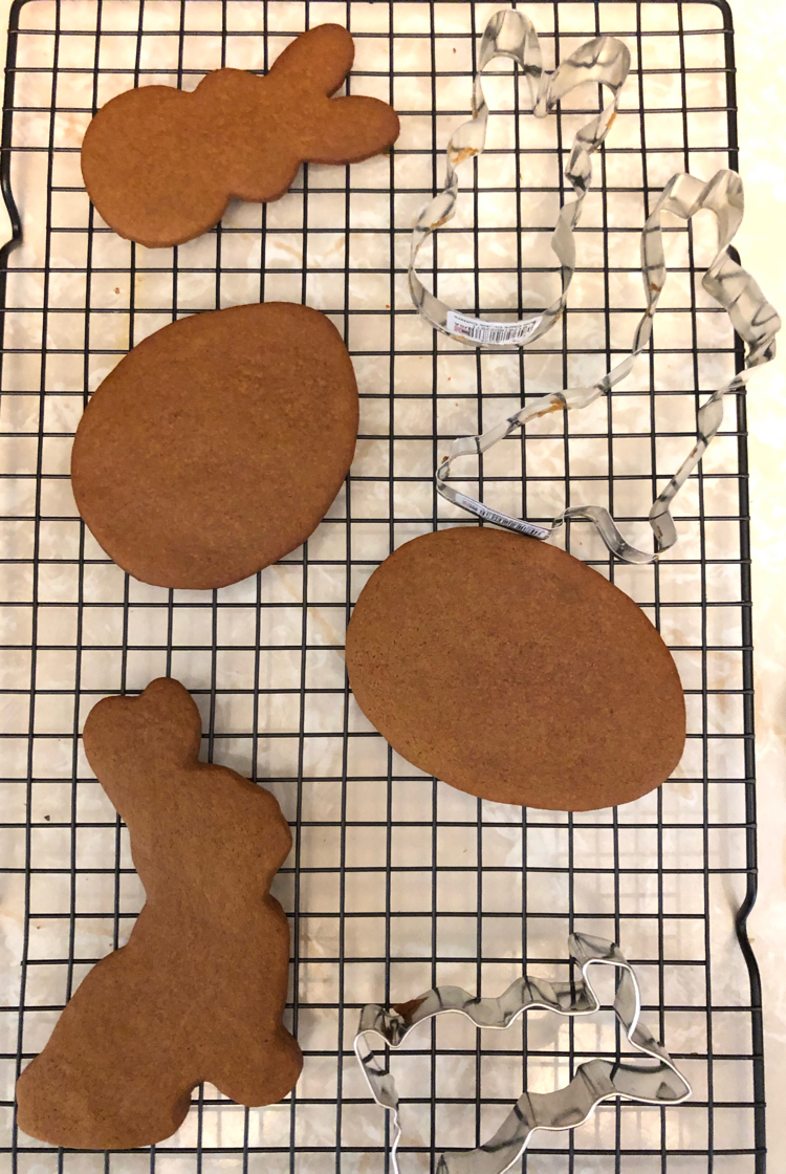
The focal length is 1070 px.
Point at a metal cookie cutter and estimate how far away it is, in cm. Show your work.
Pixel: (473, 140)
Endpoints: (468, 343), (595, 38)
Size in the image = √((595 - 468)² + (343 - 38)²) = 330 px
Physical size ≈ 10.5 cm
Distance from the camera = focal length · physical size / size in the image = 1070 · 10.5 / 330 = 34.0 cm
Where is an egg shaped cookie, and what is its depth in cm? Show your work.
Pixel: (515, 672)
Endpoints: (361, 594), (679, 756)
Size in the image = √((679 - 361)² + (756 - 594)²) = 357 px
Physical size ≈ 11.2 cm
Distance from the camera = focal length · physical size / size in the image = 1070 · 11.2 / 357 = 33.6 cm
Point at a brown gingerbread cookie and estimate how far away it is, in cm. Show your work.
Pixel: (175, 946)
Endpoints: (147, 1143), (186, 692)
Size in the image = √((186 - 147)² + (1143 - 692)²) = 453 px
Physical size ≈ 13.9 cm
Distance from the camera = focal length · physical size / size in the image = 1070 · 13.9 / 453 = 32.8 cm
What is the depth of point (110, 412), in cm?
34.2
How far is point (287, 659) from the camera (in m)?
0.347
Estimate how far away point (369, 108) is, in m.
0.348
